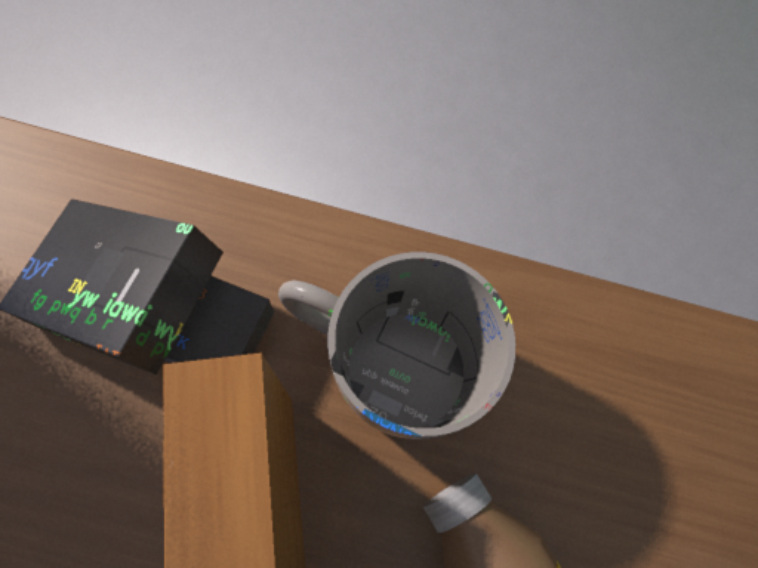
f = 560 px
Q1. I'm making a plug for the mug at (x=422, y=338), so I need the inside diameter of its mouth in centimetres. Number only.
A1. 7.6

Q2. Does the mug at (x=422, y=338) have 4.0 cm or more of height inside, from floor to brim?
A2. Yes

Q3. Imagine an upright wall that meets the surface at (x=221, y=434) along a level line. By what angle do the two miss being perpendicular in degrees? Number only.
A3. 0

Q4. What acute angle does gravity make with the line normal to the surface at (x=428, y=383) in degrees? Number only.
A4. 0

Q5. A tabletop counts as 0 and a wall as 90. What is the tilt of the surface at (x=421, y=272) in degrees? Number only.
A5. 88

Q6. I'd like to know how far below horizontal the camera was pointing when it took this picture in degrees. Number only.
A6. 70

